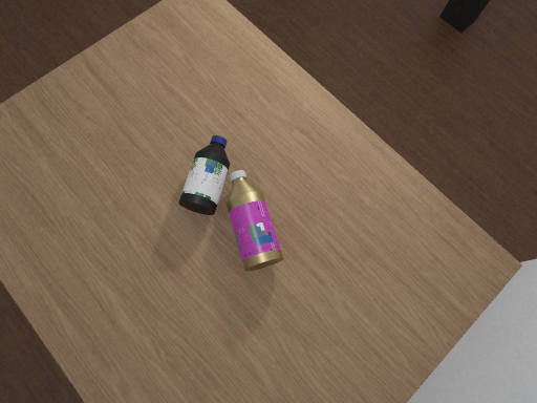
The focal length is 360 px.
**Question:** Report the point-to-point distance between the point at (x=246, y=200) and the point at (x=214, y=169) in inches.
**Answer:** 3

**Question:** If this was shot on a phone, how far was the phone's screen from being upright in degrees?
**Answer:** 72

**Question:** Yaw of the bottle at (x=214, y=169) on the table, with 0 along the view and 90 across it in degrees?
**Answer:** 11

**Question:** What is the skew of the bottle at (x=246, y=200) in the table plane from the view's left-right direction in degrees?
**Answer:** 73

